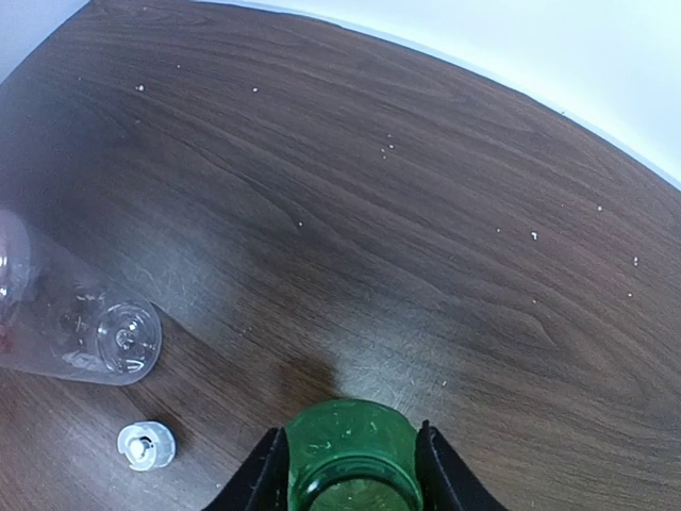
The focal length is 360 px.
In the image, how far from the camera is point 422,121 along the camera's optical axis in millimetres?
299

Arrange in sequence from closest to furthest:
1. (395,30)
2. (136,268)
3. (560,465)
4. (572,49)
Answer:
1. (560,465)
2. (136,268)
3. (572,49)
4. (395,30)

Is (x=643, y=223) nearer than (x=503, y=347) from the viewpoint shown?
No

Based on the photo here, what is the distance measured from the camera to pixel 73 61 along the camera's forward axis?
0.355 metres

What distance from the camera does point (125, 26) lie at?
37.9 centimetres

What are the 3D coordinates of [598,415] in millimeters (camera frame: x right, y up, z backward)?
(190, -122, -206)

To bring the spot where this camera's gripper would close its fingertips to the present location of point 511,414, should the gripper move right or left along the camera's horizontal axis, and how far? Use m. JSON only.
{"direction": "right", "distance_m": 0.110}

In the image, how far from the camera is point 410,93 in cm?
31.3

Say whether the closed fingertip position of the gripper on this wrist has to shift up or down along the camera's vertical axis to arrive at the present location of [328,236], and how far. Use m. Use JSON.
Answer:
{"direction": "up", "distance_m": 0.066}

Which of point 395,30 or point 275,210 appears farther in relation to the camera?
point 395,30

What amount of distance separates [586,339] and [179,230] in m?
0.324

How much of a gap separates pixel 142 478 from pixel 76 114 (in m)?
0.377

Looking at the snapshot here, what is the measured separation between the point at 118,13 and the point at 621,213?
0.713 m

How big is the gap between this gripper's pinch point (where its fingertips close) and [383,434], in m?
0.023

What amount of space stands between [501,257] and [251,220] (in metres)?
0.188

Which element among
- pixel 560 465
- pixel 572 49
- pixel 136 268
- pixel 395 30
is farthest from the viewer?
pixel 395 30

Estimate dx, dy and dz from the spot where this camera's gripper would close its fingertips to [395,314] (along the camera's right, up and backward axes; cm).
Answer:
(3.1, 1.4, -14.4)

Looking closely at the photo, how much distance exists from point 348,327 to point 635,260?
0.868ft

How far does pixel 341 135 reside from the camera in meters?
0.291

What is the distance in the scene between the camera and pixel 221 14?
1.221 feet

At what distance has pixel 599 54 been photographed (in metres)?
0.255

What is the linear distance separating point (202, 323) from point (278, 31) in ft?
1.060

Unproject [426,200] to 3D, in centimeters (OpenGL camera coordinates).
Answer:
(6.1, 4.0, -26.8)

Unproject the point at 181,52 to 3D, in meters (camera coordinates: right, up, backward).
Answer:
(-0.189, 0.231, -0.343)

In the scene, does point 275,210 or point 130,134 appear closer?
point 275,210

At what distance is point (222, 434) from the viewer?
20.4cm

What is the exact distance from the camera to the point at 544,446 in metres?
0.200
